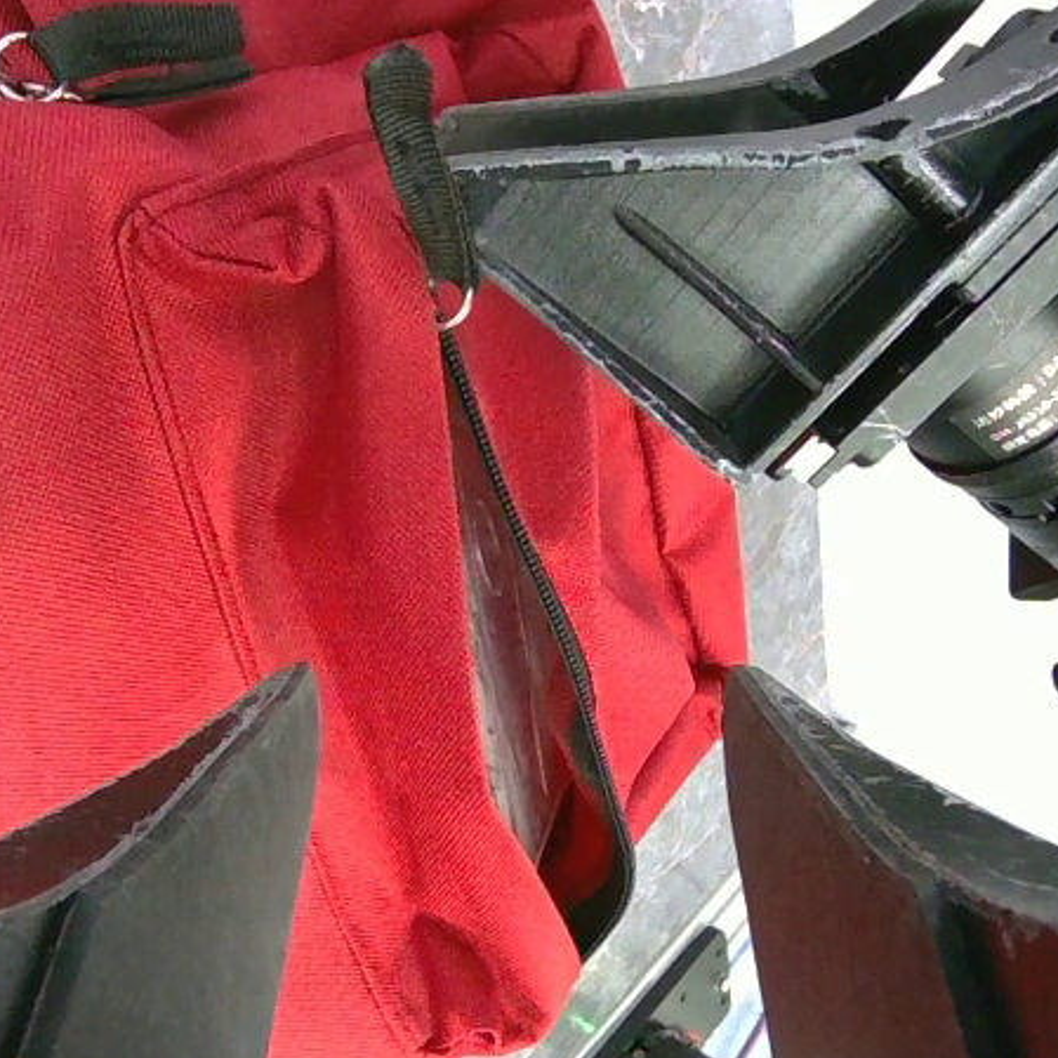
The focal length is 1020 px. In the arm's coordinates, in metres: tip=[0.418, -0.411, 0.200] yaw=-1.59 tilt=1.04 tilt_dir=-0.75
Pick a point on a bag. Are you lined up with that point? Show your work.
Bag: pixel (1, 446)
Going straight down, the gripper lands at: (189, 600)
Offset right in the picture: about -0.036 m
Offset up in the picture: about 0.033 m
Picture right, in the arm's axes = (cos(yaw), sin(yaw)) = (cos(-1.59), sin(-1.59)) = (-0.019, -1.000)
Picture up, in the arm's axes = (-sin(yaw), cos(yaw)) = (1.000, -0.019)
Move = offset right * picture right + offset up * picture up = -0.036 * (-0.019, -1.000) + 0.033 * (1.000, -0.019) = (0.034, 0.035) m
New position = tip + move = (0.418, -0.411) + (0.034, 0.035) = (0.452, -0.376) m
Distance to move = sqrt(0.034^2 + 0.035^2) = 0.049 m
Lined up (within 0.02 m)? 0.049 >= 0.02, so no
